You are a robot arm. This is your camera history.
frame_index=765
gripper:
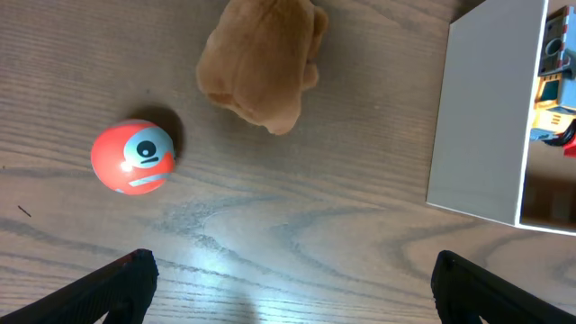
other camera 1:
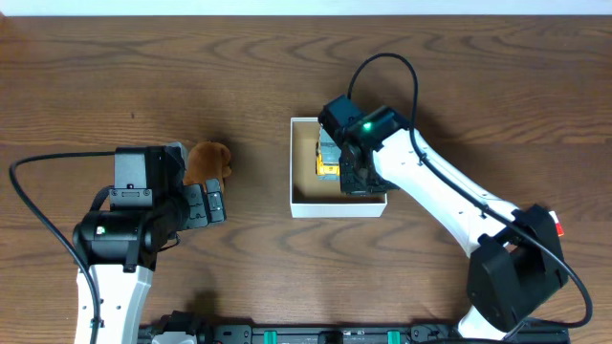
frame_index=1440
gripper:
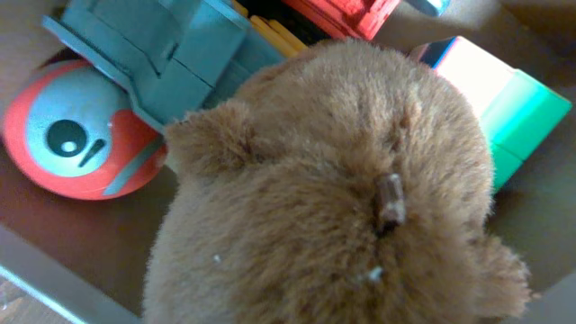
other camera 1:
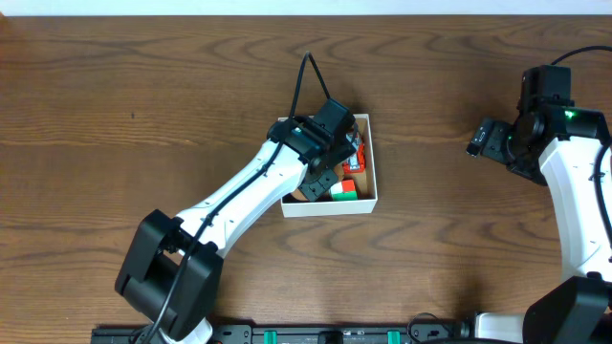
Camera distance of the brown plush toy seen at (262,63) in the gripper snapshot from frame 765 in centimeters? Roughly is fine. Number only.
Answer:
20
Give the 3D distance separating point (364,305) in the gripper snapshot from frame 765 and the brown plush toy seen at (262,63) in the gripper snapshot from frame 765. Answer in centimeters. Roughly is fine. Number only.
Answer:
25
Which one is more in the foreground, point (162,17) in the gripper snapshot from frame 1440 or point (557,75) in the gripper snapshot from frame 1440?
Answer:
point (162,17) in the gripper snapshot from frame 1440
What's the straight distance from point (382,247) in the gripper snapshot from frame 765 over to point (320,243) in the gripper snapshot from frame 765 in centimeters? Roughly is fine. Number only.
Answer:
6
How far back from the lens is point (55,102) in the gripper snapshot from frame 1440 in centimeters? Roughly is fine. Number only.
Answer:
11
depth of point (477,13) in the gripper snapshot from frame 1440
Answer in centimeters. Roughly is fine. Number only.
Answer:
14
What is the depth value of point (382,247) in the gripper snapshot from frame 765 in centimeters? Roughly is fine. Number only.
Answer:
29
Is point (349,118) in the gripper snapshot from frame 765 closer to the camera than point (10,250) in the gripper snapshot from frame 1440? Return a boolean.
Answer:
False
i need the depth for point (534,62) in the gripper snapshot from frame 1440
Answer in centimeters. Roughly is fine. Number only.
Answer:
14
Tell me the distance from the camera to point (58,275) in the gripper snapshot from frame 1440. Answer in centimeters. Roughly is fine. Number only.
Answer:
11
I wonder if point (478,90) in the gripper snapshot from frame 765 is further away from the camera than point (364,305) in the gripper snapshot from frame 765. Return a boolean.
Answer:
False
